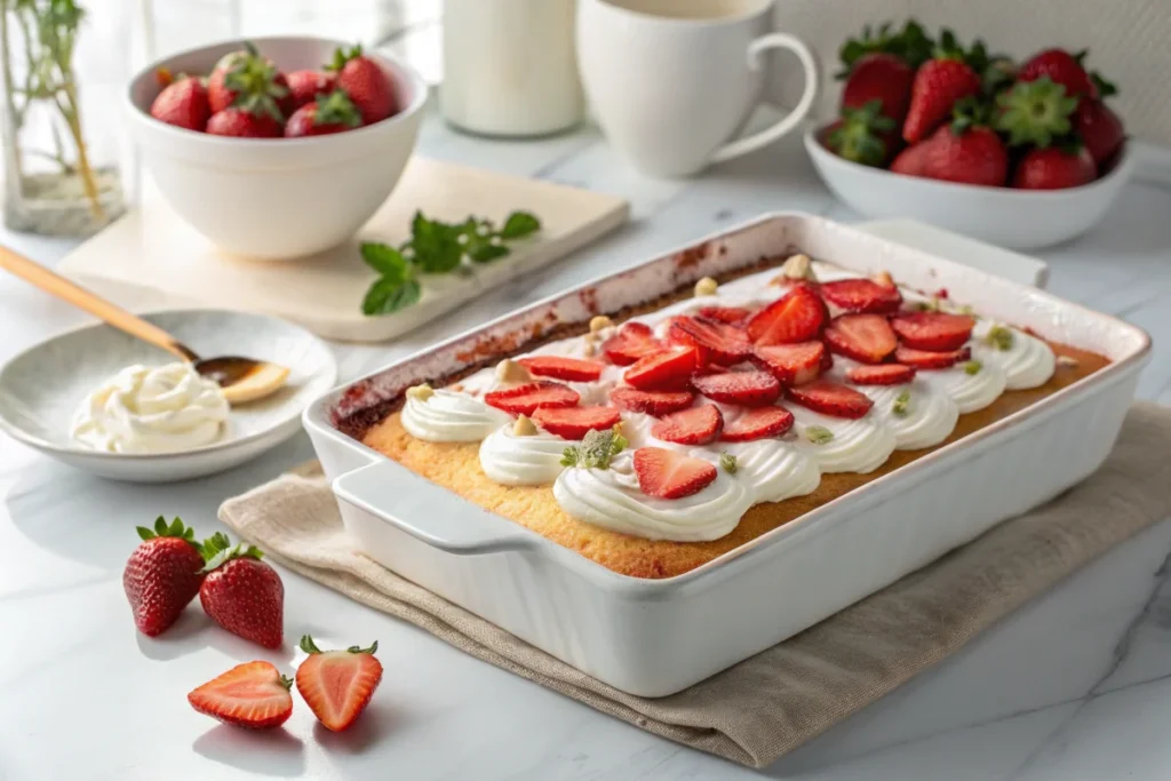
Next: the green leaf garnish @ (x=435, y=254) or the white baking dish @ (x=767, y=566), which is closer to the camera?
the white baking dish
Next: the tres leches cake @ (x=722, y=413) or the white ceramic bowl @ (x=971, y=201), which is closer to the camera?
the tres leches cake
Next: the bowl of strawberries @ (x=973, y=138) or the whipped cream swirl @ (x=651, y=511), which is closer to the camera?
the whipped cream swirl
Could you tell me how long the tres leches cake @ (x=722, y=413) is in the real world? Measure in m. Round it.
around 0.29 m
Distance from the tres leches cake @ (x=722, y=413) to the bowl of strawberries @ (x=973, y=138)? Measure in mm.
around 341 mm
